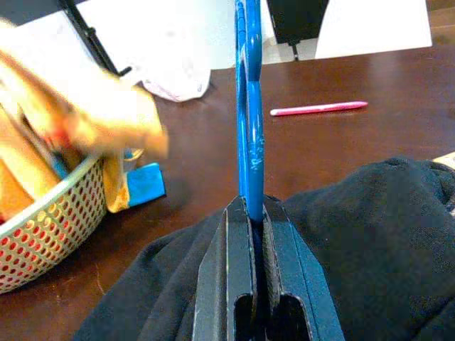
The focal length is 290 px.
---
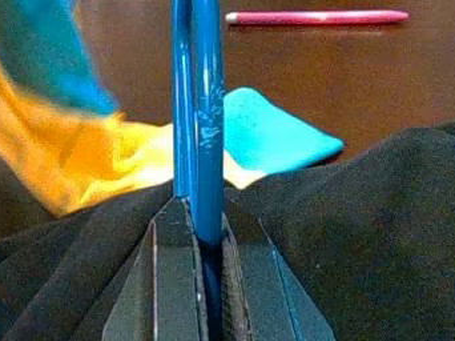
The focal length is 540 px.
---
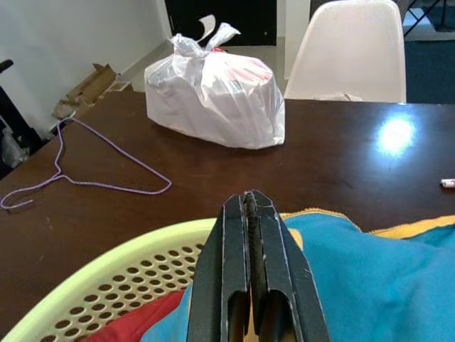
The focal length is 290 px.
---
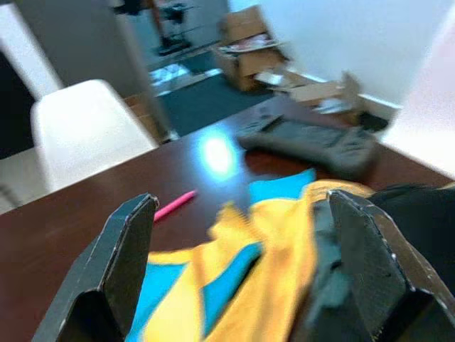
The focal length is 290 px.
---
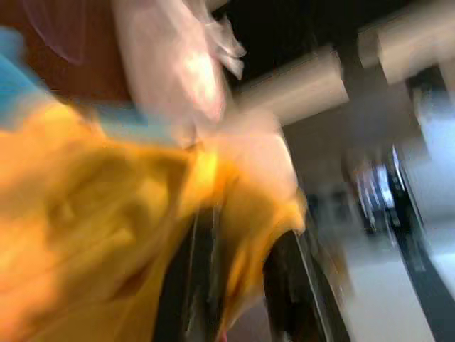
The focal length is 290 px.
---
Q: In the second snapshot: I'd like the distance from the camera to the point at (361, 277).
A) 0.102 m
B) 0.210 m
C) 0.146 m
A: C
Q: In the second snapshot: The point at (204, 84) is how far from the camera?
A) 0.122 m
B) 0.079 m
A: B
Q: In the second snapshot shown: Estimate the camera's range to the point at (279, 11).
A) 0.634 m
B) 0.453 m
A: B
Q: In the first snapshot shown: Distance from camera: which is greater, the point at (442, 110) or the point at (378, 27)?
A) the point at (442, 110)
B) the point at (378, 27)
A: B
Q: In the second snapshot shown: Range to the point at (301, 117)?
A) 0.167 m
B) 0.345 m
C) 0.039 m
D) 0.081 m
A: B
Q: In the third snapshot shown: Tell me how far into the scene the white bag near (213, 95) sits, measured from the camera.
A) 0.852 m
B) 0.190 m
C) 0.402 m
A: C
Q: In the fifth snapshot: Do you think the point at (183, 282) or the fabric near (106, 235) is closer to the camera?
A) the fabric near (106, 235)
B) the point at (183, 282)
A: B
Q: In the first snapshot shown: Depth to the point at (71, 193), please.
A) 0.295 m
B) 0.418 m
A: A
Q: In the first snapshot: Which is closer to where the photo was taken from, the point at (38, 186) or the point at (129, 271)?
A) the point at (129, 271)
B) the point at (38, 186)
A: A
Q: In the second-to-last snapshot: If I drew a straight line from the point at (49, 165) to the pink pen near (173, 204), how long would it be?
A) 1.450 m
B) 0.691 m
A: B
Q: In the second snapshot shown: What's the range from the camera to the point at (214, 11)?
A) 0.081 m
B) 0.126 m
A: A
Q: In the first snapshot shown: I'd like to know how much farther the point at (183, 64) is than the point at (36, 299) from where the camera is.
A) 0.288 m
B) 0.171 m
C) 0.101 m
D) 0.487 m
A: A
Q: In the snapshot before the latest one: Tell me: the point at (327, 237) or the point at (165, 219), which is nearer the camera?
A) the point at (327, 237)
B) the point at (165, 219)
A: A
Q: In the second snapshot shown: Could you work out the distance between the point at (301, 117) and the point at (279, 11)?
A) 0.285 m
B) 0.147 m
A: B
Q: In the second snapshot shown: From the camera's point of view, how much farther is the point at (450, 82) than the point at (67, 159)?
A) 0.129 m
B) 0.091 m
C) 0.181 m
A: B
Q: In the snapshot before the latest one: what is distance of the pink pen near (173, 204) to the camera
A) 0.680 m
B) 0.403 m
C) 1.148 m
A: B
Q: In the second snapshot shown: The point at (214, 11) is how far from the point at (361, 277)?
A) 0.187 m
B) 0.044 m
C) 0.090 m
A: C
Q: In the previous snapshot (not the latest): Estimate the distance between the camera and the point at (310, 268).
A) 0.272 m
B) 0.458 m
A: A
